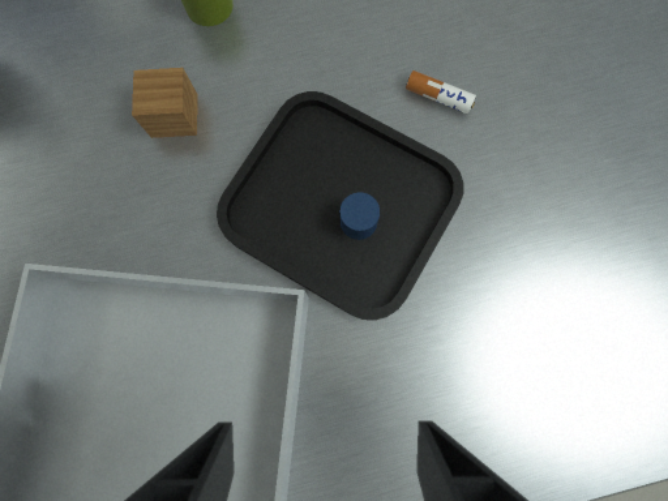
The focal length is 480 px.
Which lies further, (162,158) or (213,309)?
(162,158)

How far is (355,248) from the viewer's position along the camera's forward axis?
1.104ft

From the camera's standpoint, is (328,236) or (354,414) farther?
(328,236)

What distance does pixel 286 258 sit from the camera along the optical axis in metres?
0.336

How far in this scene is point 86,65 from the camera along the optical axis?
375 mm

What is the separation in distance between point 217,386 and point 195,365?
0.067ft

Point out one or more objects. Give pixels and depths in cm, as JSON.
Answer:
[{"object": "cylinder", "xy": [359, 215], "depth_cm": 31.6}, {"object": "tray", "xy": [145, 381], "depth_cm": 31.9}, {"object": "battery", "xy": [440, 91], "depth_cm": 35.0}, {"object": "block", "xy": [165, 102], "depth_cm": 32.9}]

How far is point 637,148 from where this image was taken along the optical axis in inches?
13.88

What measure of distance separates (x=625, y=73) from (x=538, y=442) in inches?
10.95

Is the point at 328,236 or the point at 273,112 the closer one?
the point at 328,236

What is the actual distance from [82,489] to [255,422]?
0.115 metres

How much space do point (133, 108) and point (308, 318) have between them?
186mm

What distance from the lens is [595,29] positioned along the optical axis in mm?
375

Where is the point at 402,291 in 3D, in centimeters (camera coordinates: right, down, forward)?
(4.5, 2.7, 32.1)

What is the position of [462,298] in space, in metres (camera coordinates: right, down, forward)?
(0.088, 0.033, 0.331)

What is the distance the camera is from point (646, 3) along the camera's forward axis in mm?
379

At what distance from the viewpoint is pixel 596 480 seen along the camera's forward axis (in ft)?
0.998

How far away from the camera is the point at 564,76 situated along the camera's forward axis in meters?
0.366
